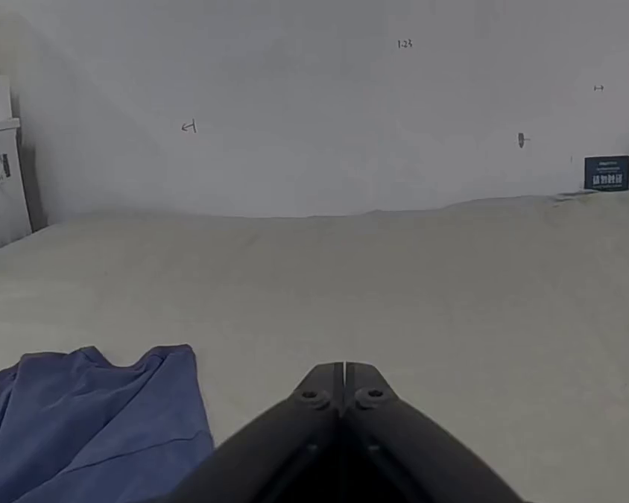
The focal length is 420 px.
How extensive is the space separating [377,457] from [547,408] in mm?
395

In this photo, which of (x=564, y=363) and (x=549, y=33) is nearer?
(x=564, y=363)

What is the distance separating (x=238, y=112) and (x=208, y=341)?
0.79 metres

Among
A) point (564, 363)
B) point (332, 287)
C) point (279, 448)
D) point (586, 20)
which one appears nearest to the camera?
point (279, 448)

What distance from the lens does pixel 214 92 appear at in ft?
3.74

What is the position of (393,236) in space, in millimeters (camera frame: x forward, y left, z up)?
(929, -174, 31)

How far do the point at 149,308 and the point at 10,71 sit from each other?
1.22m

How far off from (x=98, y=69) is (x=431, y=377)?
1.28m

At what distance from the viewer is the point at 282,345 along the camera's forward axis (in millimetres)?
544

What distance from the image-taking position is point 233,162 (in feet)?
3.96

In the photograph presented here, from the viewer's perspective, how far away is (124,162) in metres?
1.24

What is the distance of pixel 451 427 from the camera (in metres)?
0.38

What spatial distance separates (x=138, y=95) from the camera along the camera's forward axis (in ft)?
3.82

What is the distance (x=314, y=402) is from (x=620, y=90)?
140.1cm

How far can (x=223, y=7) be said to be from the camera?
41.24 inches

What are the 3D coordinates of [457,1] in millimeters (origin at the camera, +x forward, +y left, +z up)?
(978, -393, 684)

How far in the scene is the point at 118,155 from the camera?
1236 mm

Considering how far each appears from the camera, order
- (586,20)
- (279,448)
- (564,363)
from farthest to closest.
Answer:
(586,20) → (564,363) → (279,448)

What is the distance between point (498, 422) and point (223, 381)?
301mm

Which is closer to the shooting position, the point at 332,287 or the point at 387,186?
the point at 332,287

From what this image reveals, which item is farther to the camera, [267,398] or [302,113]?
[302,113]

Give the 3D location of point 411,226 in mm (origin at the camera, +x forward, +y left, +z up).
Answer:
(977, -227, 57)

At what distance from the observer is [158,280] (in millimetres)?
753
